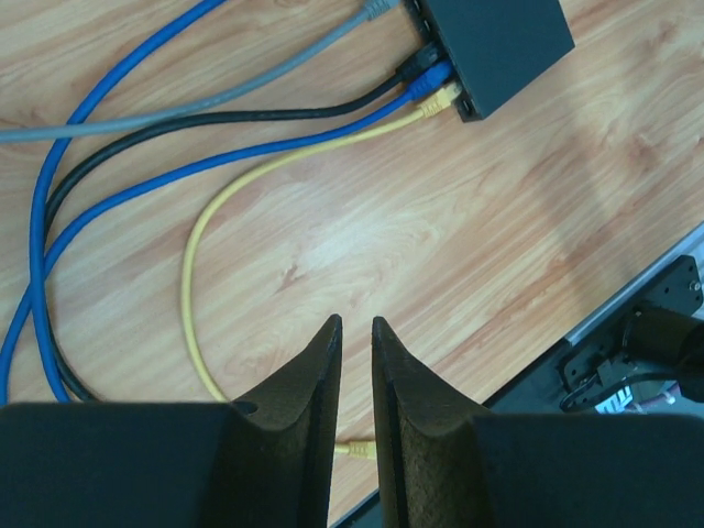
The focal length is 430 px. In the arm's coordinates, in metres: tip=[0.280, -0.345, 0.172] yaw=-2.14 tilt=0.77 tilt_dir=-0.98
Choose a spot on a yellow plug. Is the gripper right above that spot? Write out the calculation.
Yellow plug: pixel (443, 98)
Where the gripper would land: (273, 259)
Error right in the image: about 0.118 m
Error up in the image: about 0.112 m
Image right, in the arm's axes = (cos(yaw), sin(yaw)) = (cos(-2.14), sin(-2.14)) = (-0.539, -0.842)
Image up, in the arm's axes = (-sin(yaw), cos(yaw)) = (0.842, -0.539)
Move = error right * image right + error up * image up = 0.118 * (-0.539, -0.842) + 0.112 * (0.842, -0.539) = (0.031, -0.160) m
Goal = tip + move = (0.280, -0.345) + (0.031, -0.160) = (0.311, -0.505) m
Distance to move = sqrt(0.031^2 + (-0.160)^2) = 0.163 m
Lined up (within 0.02 m)? 0.163 >= 0.02, so no
